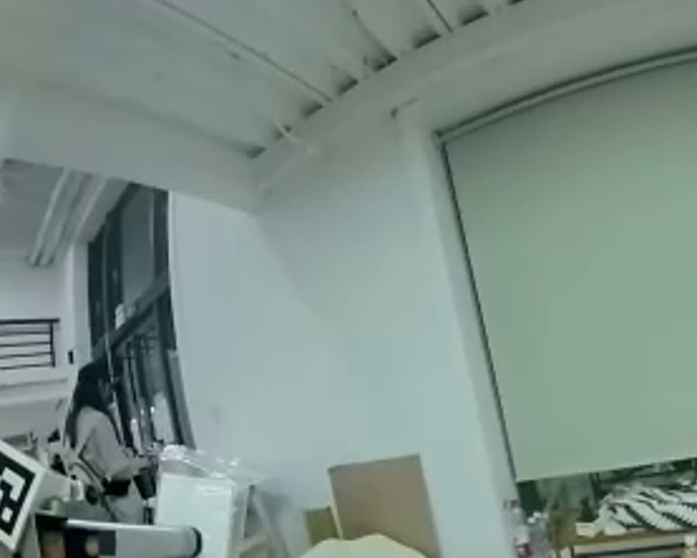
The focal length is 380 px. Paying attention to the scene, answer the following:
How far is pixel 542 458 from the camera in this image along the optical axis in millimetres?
1434

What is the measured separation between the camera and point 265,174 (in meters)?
2.570

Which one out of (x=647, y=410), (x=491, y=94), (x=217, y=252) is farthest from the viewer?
(x=217, y=252)

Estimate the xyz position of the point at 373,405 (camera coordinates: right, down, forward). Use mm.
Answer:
(103, 621, 1878)

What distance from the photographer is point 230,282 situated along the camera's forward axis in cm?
284.6

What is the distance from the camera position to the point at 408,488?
164.9 centimetres

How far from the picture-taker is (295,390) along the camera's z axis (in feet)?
7.434

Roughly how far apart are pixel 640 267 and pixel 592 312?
28.9 cm

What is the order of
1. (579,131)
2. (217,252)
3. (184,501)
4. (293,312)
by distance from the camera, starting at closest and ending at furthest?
(184,501), (579,131), (293,312), (217,252)

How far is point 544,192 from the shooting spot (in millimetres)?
1678

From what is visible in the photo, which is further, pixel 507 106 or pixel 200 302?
pixel 200 302

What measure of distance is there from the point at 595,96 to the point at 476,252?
95.9 centimetres

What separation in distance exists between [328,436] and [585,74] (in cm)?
228.0

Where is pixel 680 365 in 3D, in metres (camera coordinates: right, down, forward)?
(1.306, 0.266, 1.124)

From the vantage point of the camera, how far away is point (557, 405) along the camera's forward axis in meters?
1.441

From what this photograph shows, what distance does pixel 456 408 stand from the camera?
5.138ft

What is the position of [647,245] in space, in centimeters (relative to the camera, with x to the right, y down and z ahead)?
(120.3, -23.2, 132.1)

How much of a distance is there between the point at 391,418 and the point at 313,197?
4.404ft

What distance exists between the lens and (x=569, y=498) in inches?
65.22

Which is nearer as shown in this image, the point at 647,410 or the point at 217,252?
the point at 647,410

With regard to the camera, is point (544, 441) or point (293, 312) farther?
point (293, 312)

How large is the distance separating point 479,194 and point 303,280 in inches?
42.31

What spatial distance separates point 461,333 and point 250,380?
1.532 meters
